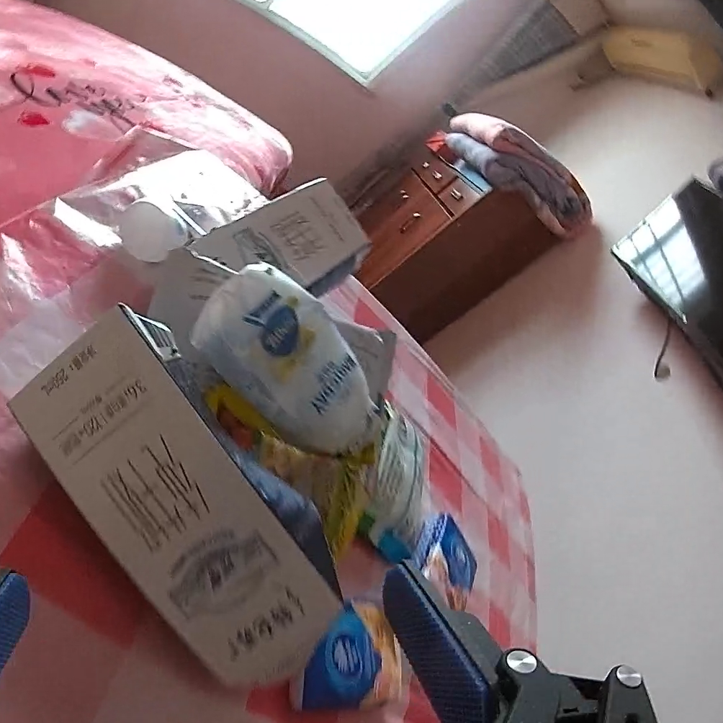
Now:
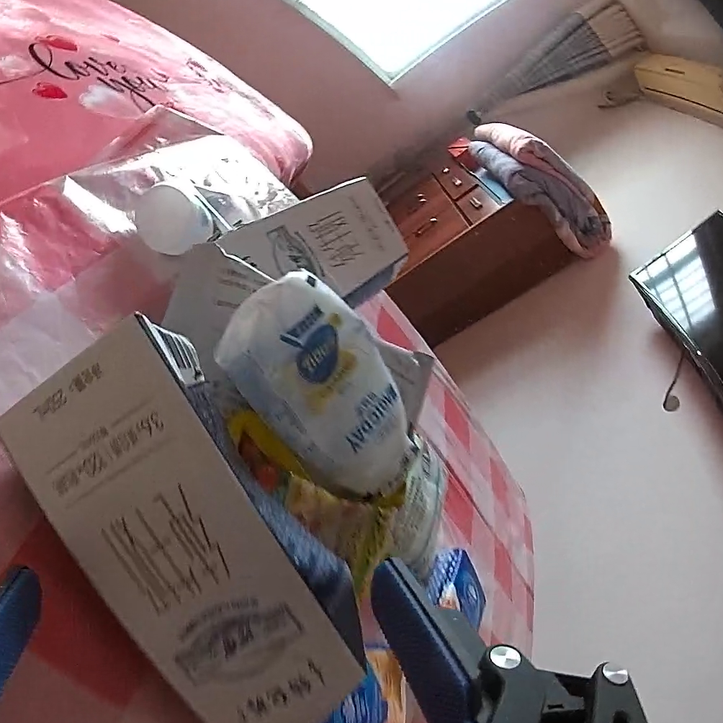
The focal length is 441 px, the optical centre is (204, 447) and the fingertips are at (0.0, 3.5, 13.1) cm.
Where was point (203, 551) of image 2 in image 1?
[185, 492]
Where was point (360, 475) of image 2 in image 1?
[328, 436]
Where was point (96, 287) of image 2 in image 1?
[89, 295]
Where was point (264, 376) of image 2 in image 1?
[233, 353]
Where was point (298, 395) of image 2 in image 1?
[264, 368]
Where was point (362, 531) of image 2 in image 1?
[334, 484]
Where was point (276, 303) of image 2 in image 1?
[238, 291]
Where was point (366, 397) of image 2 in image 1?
[326, 366]
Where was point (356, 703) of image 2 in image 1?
[347, 650]
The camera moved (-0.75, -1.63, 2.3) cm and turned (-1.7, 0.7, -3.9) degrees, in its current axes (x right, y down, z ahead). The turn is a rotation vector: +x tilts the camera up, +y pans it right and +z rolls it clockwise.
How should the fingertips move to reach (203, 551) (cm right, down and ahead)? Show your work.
Same point in image 1: (185, 492)
Lens distortion: small
Corrected for the turn = (185, 492) rotated by (1.7, -0.7, 3.9) degrees = (177, 477)
Shift in y = 477 - 551 = -74 px
Pixels from centre = 477 - 447 = 30 px
Depth = (focal length * move down - pixels from centre * move ahead) / shift = (441 * (-1.63) - 30 * 2.3) / (-74) = (-718.83 - 69) / (-74) = -787.83 / (-74) = 10.6 cm
Right of the camera = (x - centre x) * depth / focal length = (203 - 204) * 10.6 / 441 = 0.0 cm
Down from the camera = (y - centre y) * depth / focal length = (551 - 447) * 10.6 / 441 = 2.5 cm
Offset = (right, down, depth) - fingertips = (0.0, 2.5, 10.6) - (0.0, 3.5, 13.1) = (0.0, -1.0, -2.5) cm
If I closed now, would that point be between the fingertips? maybe
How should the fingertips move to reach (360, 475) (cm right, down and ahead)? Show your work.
Same point in image 1: (328, 436)
Lens distortion: small
Corrected for the turn = (328, 436) rotated by (1.7, -0.7, 3.9) degrees = (323, 431)
Shift in y = 431 - 475 = -44 px
Pixels from centre = 431 - 447 = -16 px
Depth = (focal length * move down - pixels from centre * move ahead) / shift = (441 * (-1.63) - (-16) * 2.3) / (-44) = (-718.83 - (-36.8)) / (-44) = -682.03 / (-44) = 15.5 cm
Right of the camera ≈ 5.7 cm
Down from the camera ≈ 1.0 cm
Offset = (right, down, depth) - fingertips = (5.7, 1.0, 15.5) - (0.0, 3.5, 13.1) = (5.7, -2.5, 2.4) cm
If I closed now, would that point be between the fingertips? no
